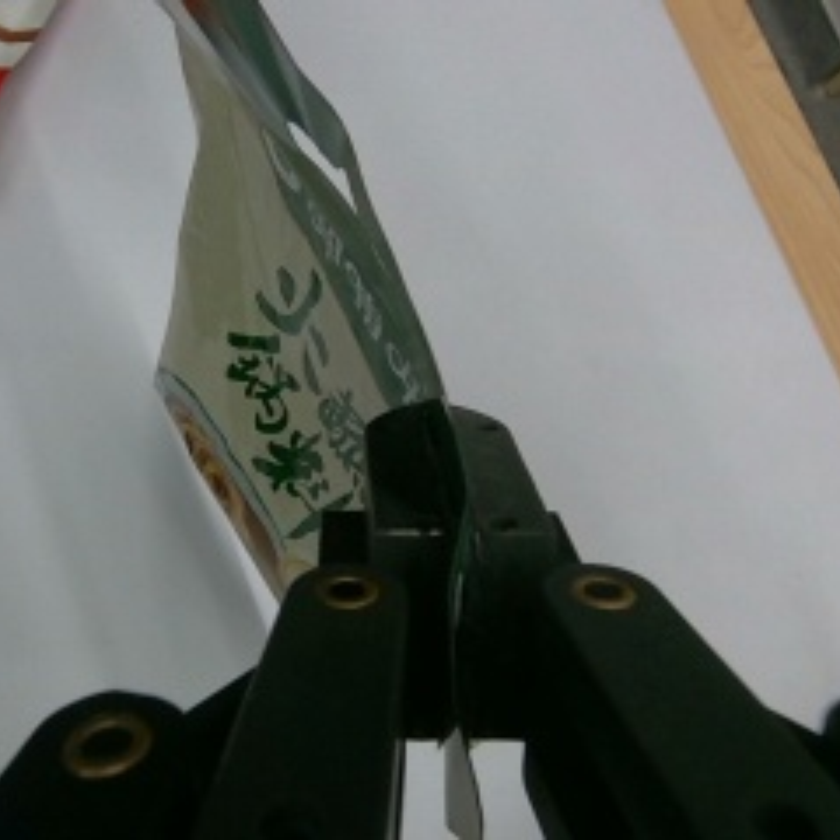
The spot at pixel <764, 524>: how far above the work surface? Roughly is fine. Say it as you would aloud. Zero centimetres
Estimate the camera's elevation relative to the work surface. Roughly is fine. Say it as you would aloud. Twenty-eight centimetres
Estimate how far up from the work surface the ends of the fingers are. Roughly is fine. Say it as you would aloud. Seventeen centimetres
